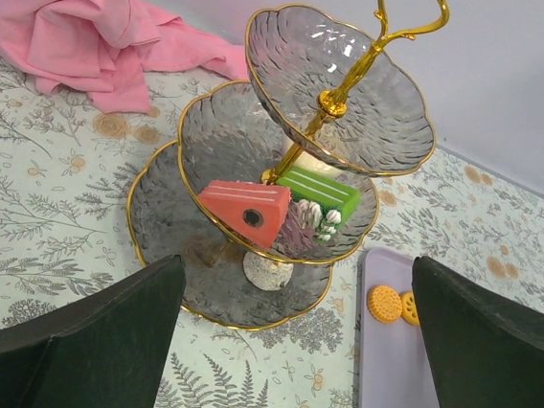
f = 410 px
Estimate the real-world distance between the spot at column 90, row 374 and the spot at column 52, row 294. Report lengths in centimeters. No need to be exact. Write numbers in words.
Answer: Thirty-three centimetres
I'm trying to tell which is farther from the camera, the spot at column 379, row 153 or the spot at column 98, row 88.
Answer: The spot at column 98, row 88
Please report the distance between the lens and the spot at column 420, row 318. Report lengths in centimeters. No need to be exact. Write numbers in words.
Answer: Fourteen centimetres
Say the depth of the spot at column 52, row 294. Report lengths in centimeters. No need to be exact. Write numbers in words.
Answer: Thirty-seven centimetres
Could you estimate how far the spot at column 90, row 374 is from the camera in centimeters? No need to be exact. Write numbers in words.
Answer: Nine centimetres
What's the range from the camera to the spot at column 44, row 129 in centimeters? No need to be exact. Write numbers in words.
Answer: Forty-six centimetres
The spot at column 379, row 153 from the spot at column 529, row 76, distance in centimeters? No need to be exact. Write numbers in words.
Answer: Fifty-three centimetres
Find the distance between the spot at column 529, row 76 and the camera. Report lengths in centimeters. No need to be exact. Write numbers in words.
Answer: Sixty-five centimetres
